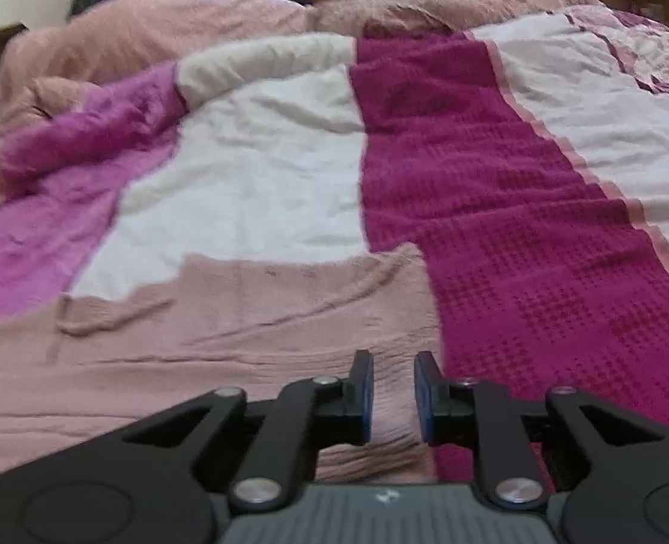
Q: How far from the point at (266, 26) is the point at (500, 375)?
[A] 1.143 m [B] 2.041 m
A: A
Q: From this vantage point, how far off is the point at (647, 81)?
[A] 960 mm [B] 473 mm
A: B
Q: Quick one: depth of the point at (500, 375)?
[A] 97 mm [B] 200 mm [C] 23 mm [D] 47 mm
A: B
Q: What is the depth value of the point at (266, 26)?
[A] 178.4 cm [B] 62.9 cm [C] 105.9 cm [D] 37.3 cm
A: C
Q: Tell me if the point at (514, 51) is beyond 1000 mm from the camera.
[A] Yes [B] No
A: B
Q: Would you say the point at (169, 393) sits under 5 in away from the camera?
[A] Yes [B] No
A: B
